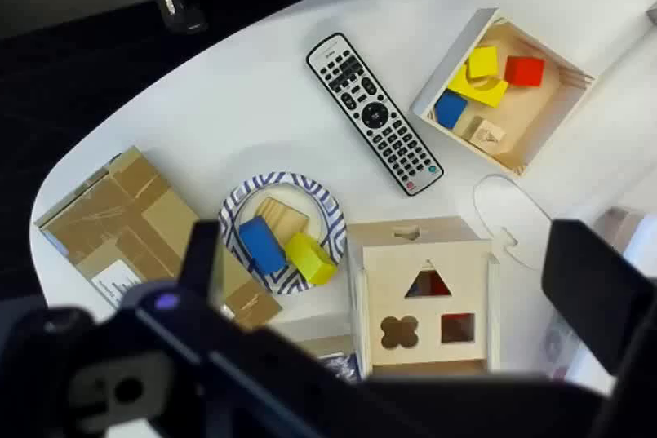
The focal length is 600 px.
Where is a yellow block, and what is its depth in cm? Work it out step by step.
Pixel: (310, 259)
Edge pixels: (292, 236), (327, 280)
Size in the image = √((327 - 292)² + (280 - 236)²) = 56 px
Physical size ≈ 6.7 cm
Distance = focal length · physical size / size in the image = 600 · 6.7 / 56 = 71.8 cm
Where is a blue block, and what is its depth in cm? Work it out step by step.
Pixel: (255, 235)
Edge pixels: (248, 222), (276, 271)
Size in the image = √((276 - 248)² + (271 - 222)²) = 56 px
Physical size ≈ 6.9 cm
Distance = focal length · physical size / size in the image = 600 · 6.9 / 56 = 73.9 cm
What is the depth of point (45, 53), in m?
1.471
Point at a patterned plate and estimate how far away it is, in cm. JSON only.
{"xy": [285, 284], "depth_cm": 74.5}
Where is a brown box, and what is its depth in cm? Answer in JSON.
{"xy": [118, 227], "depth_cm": 66.9}
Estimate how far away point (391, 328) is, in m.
0.626
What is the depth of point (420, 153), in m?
0.686
